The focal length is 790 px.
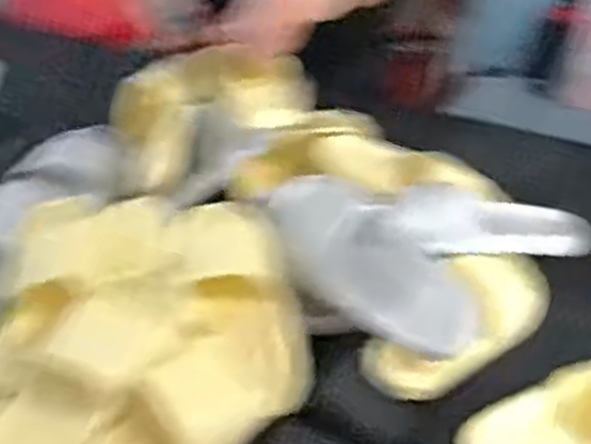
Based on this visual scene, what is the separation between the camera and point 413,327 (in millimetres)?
833

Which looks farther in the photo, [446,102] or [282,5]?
[446,102]

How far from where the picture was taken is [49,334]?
847 mm

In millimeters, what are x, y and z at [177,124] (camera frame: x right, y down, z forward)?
(-143, -123, 1037)

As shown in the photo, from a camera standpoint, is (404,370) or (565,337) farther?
(565,337)

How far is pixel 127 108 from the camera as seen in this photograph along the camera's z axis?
105.6 cm

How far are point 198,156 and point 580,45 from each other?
973 millimetres

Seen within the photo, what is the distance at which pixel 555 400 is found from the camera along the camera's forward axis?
76.9cm

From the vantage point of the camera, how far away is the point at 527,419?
0.760m

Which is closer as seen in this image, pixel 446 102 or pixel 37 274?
pixel 37 274

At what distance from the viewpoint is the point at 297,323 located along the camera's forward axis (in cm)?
84.5

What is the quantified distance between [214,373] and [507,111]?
112.1 centimetres

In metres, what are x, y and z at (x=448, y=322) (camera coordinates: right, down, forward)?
(0.164, 0.109, 0.833)

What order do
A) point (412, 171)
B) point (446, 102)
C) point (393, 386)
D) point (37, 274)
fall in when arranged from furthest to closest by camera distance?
1. point (446, 102)
2. point (412, 171)
3. point (37, 274)
4. point (393, 386)

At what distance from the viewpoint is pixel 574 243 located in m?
0.875

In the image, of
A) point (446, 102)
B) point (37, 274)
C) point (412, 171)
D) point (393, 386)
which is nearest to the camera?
point (393, 386)

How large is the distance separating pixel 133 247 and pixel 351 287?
242 mm

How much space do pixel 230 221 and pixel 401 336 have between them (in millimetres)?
247

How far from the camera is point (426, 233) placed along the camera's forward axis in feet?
2.734

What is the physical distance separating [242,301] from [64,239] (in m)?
0.201

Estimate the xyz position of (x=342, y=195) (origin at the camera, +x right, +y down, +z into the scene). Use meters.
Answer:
(0.052, -0.027, 0.839)

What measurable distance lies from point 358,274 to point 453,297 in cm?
10.5

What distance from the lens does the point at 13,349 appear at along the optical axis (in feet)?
2.812
